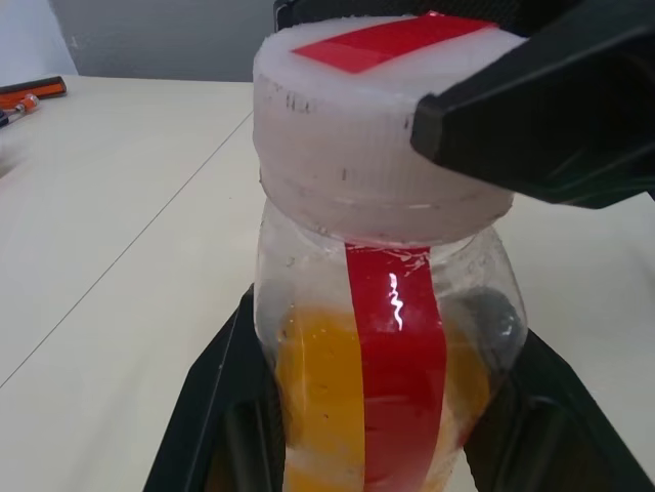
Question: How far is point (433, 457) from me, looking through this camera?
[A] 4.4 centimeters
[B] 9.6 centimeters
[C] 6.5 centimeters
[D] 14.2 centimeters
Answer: [C] 6.5 centimeters

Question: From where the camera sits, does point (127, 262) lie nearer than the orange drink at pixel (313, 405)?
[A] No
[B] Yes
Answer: [A] No

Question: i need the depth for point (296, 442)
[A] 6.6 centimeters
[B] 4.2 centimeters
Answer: [A] 6.6 centimeters

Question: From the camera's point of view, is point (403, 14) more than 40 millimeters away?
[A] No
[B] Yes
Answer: [B] Yes

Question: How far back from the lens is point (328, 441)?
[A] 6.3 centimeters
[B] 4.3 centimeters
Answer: [A] 6.3 centimeters

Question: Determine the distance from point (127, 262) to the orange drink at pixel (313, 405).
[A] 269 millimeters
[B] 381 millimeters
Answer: [A] 269 millimeters

